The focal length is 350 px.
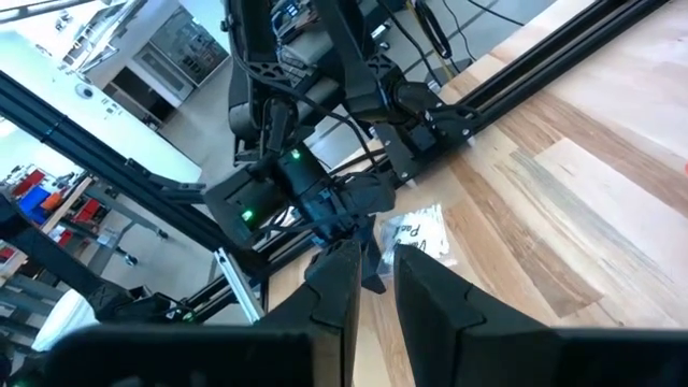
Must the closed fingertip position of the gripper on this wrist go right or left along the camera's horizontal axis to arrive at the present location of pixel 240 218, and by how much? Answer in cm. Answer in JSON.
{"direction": "left", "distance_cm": 11.3}

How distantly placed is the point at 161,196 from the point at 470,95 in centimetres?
49.9

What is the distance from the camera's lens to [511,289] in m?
0.346

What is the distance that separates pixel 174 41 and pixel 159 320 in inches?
215.39

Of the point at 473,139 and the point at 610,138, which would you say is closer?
the point at 610,138

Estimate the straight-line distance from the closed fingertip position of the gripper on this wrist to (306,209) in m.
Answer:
0.282

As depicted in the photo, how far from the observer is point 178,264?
3.096 metres

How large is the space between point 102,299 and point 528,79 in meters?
0.783

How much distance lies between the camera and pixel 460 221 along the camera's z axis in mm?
437

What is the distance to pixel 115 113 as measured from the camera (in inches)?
143.85

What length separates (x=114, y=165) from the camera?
46.8 centimetres

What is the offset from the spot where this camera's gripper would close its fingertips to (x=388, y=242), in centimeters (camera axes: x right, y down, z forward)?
(5.2, 4.9, 38.1)

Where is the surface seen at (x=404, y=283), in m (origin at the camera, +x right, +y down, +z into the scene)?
(0.016, 0.023, 0.090)

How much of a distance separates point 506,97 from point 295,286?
1.424 ft

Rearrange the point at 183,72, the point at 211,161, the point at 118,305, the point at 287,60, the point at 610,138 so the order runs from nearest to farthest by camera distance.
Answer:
the point at 610,138 → the point at 118,305 → the point at 287,60 → the point at 211,161 → the point at 183,72

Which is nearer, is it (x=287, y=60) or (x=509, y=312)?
(x=509, y=312)

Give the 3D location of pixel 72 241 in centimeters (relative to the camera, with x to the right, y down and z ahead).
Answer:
(-275.5, 47.4, 349.6)

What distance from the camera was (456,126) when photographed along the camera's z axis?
0.513 metres

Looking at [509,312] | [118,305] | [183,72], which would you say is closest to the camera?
[509,312]

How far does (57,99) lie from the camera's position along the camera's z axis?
10.944 feet

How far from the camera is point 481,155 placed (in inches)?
19.15

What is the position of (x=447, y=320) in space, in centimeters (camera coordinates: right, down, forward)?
(1.9, 2.3, 6.3)

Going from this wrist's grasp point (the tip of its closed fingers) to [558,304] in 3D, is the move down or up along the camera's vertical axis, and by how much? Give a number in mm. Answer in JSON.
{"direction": "down", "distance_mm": 81}

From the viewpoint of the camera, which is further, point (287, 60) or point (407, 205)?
point (287, 60)

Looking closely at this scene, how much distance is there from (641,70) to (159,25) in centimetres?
586.8

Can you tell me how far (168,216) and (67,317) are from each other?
244.1 cm

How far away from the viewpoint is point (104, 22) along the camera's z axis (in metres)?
4.399
